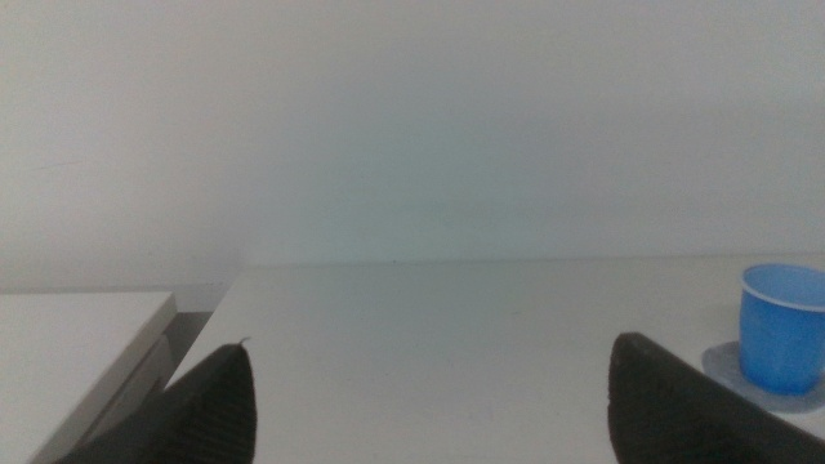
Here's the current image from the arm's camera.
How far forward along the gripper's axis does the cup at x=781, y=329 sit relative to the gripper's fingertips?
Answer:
0.235 m
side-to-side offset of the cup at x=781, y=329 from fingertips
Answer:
right: 0.242 m
